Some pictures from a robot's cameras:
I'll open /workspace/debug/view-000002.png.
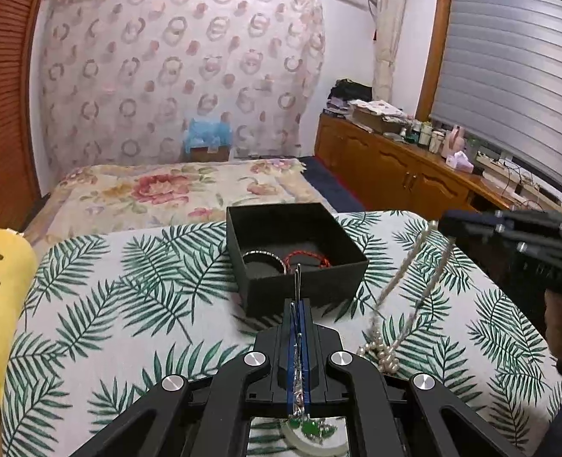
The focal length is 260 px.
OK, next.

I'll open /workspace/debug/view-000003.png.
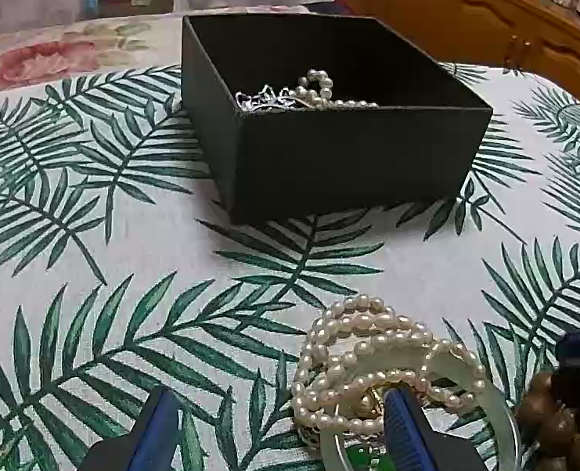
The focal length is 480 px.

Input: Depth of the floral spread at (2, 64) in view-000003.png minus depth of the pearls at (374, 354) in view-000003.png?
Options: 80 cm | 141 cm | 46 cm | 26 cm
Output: 80 cm
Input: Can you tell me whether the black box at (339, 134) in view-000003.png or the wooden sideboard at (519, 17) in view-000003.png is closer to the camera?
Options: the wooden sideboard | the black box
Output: the black box
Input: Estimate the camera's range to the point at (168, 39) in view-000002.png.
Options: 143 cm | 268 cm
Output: 143 cm
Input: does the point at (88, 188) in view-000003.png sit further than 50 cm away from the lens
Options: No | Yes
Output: No
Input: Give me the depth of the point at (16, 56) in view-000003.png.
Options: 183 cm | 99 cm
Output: 99 cm
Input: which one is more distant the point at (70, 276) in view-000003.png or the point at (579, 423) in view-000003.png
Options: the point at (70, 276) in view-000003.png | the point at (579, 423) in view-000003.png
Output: the point at (70, 276) in view-000003.png
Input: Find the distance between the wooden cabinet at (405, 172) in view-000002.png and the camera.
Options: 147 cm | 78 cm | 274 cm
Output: 147 cm
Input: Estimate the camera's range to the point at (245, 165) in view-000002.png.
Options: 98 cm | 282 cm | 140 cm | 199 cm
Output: 140 cm
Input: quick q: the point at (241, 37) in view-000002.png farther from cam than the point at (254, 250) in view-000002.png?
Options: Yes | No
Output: Yes
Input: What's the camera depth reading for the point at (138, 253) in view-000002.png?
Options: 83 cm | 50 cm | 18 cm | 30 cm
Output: 30 cm
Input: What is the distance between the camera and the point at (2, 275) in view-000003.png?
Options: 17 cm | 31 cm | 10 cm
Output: 17 cm
